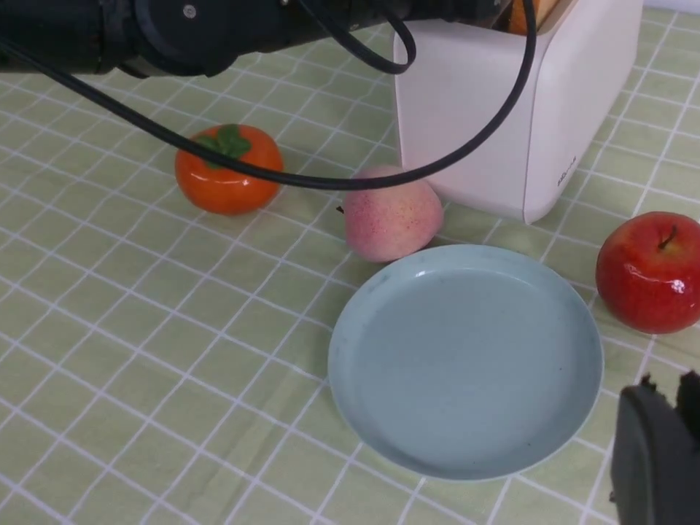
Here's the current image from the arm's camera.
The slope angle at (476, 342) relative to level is 2°.
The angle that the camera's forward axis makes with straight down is 42°.
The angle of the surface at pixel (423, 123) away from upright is 2°.
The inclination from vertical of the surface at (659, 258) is 74°.
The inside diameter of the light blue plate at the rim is 17 cm.
